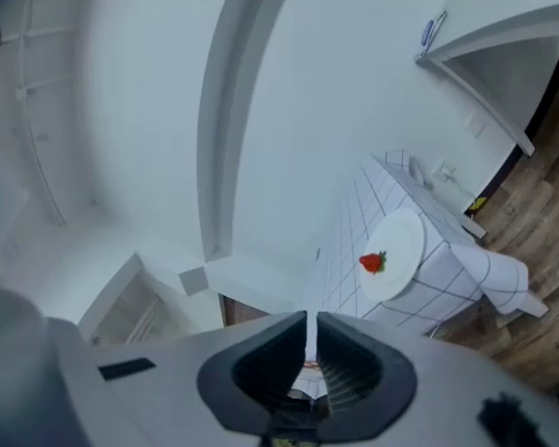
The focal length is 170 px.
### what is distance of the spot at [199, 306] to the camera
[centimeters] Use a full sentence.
The camera sees the spot at [199, 306] at a depth of 215.0 centimeters.

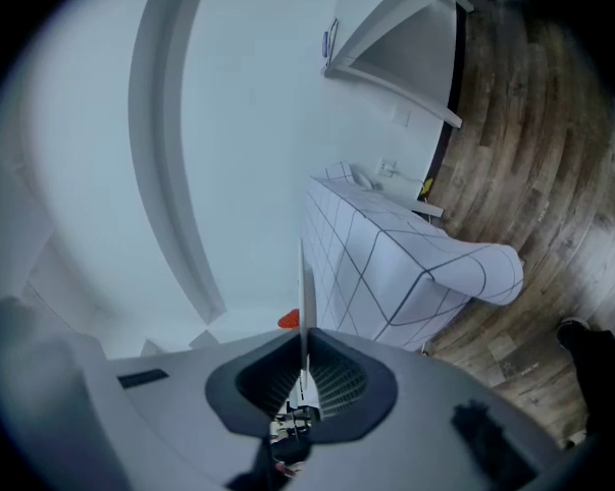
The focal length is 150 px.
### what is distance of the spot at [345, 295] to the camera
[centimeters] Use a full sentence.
The camera sees the spot at [345, 295] at a depth of 22.2 centimeters.

